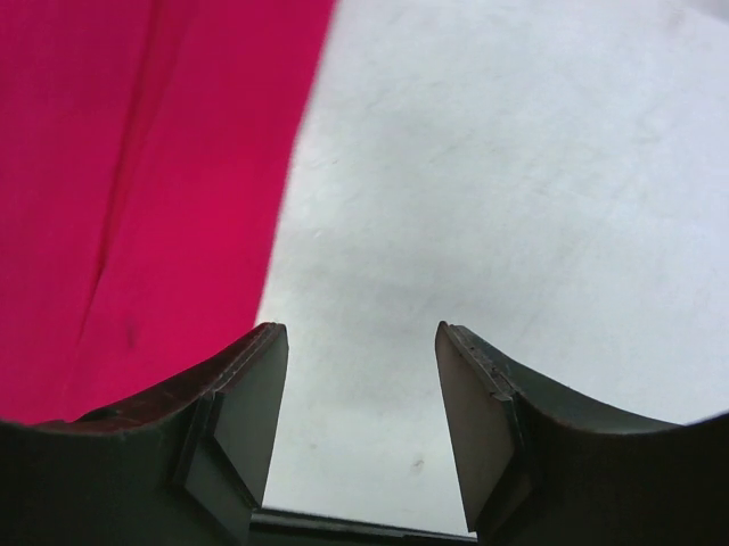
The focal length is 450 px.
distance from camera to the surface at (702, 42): 34 cm
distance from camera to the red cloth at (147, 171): 30 cm
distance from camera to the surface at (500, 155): 33 cm
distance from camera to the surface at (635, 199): 36 cm
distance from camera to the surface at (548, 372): 37 cm
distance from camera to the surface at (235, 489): 9 cm
